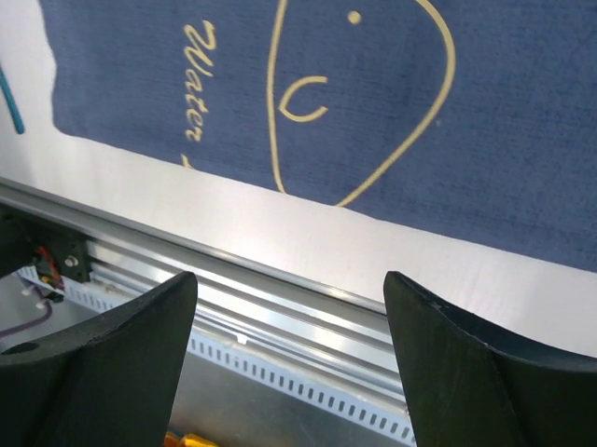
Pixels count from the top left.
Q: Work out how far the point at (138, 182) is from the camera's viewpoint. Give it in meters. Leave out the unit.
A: 0.341
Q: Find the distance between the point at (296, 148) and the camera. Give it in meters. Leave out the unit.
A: 0.263
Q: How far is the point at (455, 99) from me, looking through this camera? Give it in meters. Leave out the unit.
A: 0.210
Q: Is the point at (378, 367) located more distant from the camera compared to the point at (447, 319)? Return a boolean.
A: true
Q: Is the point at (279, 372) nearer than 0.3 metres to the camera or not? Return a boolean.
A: false
